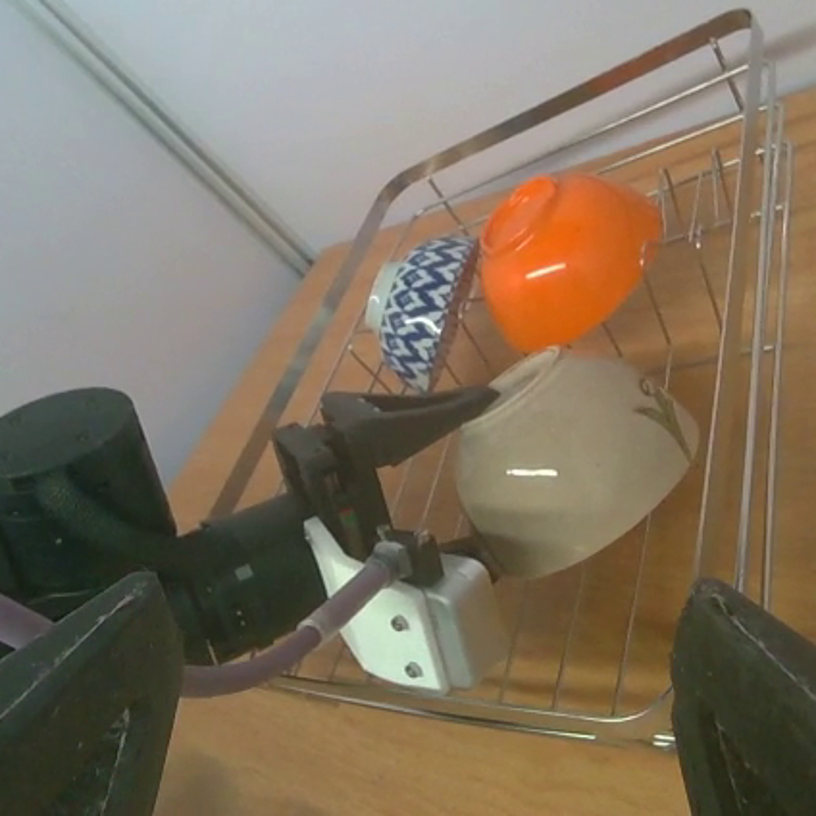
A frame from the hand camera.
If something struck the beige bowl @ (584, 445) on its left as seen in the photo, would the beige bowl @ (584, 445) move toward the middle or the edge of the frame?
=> the edge
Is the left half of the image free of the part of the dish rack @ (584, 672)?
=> yes
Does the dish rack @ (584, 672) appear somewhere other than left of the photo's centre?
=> yes
